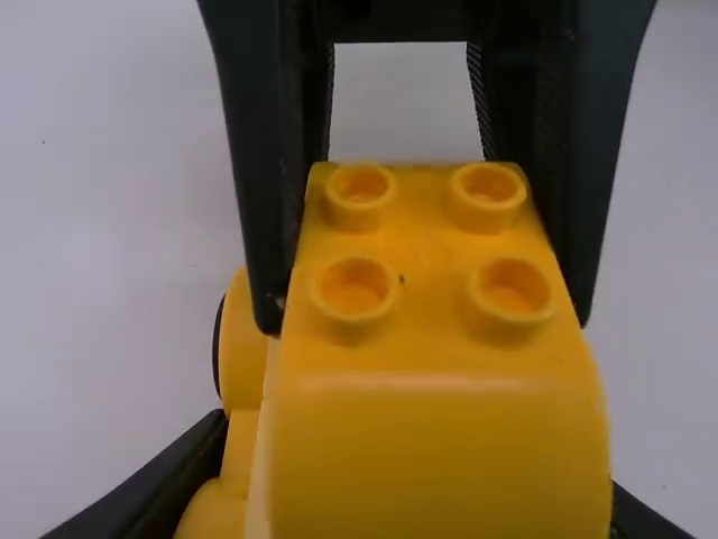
Input: Before grasping the yellow block at column 440, row 407, what lateral and vertical alignment move is needed? Give it in metres. Return JSON. Use signs: + is right and up.
Output: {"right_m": 0.006, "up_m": 0.044}
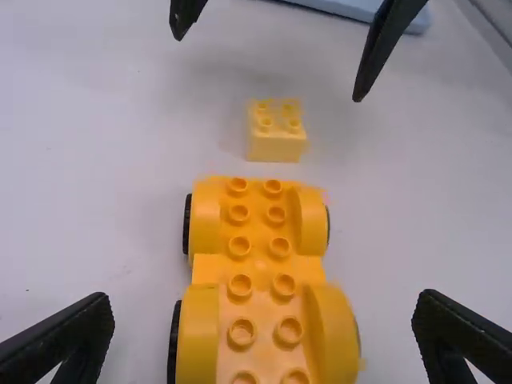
Input: Before grasping the yellow block at column 280, row 326, what lateral and vertical alignment move is needed? Give it in metres. Return JSON. Positive means right and up.
Output: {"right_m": 0.005, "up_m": -0.011}
